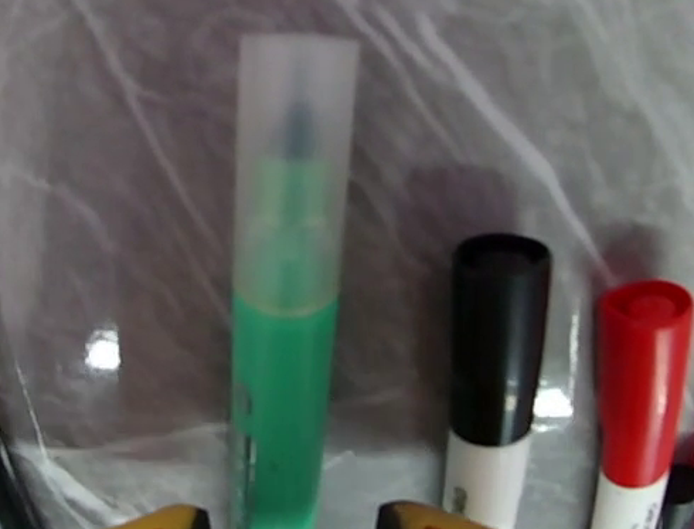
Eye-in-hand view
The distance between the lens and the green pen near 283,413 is 3 inches.
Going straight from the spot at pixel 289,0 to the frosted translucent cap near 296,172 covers 1 inch.
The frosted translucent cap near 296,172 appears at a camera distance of 3 inches.
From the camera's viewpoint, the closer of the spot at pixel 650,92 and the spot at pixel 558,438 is the spot at pixel 650,92.
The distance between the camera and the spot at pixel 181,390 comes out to 4 inches.
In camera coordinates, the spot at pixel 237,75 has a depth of 3 inches.
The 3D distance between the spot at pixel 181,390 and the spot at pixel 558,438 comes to 3 inches.
